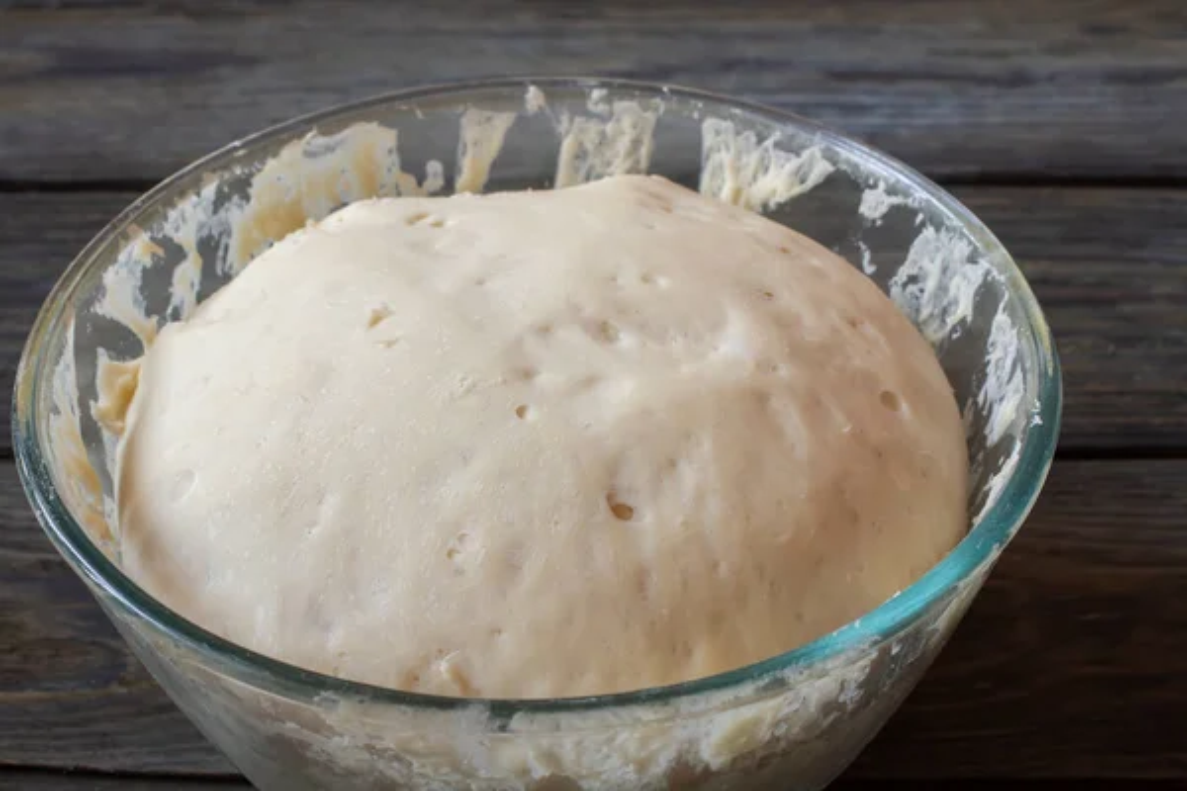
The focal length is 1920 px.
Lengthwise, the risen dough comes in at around 20.8 cm.
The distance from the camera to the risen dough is 46.8 cm.
